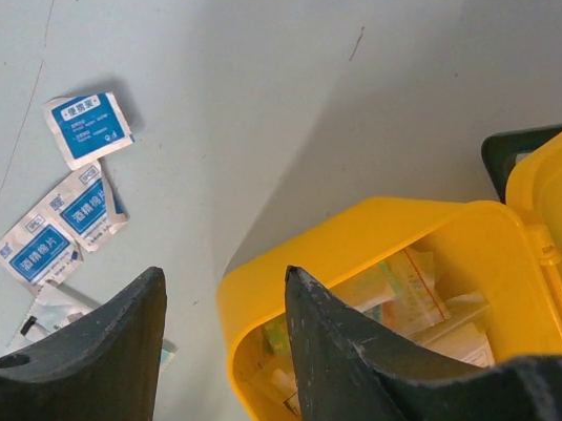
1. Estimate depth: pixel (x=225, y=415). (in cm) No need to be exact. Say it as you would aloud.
thirty-three centimetres
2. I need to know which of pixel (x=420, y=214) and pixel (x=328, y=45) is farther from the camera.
pixel (x=328, y=45)
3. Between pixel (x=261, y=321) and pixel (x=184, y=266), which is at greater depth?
pixel (x=184, y=266)
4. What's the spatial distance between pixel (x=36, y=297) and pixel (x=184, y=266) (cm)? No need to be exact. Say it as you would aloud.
ten centimetres
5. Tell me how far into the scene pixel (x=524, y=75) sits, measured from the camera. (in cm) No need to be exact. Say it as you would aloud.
thirty-six centimetres
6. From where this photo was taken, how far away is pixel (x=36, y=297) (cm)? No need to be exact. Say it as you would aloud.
twenty-nine centimetres
